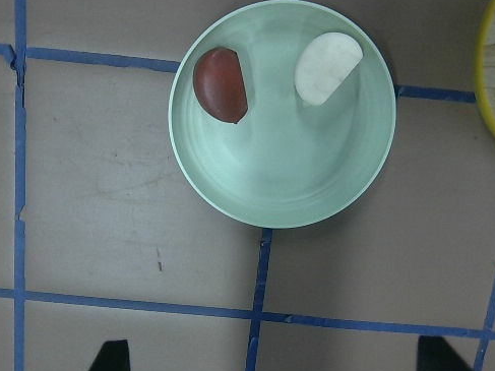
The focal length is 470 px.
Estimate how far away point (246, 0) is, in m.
0.415
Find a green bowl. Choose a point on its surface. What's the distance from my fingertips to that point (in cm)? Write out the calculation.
Where the fingertips would meet: at (270, 351), depth ≈ 16.0 cm
Green bowl: at (286, 168), depth ≈ 44.6 cm
Forward = object depth − fingertip depth = 44.6 − 16.0 = 28.6 cm
Right of the fingertips ≈ 3.7 cm
Down from the fingertips ≈ -7.1 cm
Total distance = √(forward² + right² + down²) = √(28.6² + 3.7² + (-7.1)²) = 29.7 cm
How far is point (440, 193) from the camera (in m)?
0.457
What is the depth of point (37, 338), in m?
0.488
